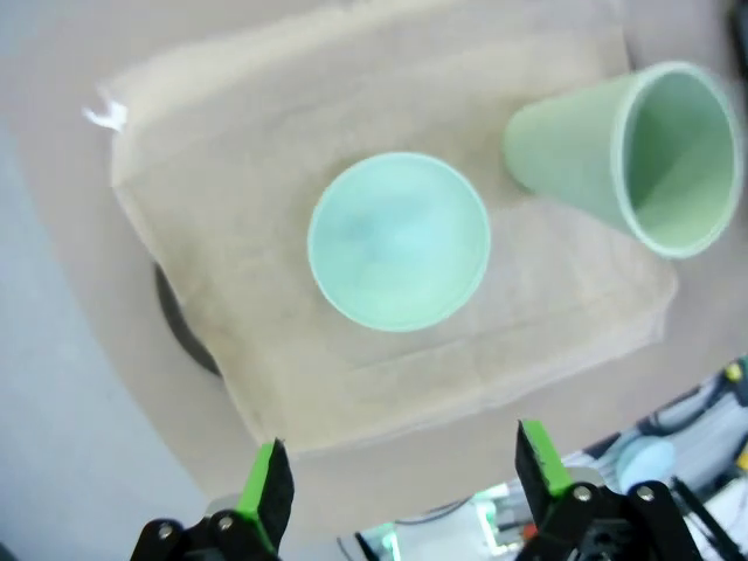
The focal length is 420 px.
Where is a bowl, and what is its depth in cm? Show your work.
Position in the image: (397, 241)
Endpoints: (399, 152), (399, 331)
Size in pixels = 331 - 152 = 179 px
Real size ~ 12.4 cm
Distance = focal length * real size / size in pixels = 420 * 12.4 / 179 = 29.1 cm
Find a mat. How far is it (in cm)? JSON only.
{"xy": [233, 139], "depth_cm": 27.6}
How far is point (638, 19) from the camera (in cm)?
29.1
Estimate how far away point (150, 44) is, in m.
0.242
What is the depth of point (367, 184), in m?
0.282
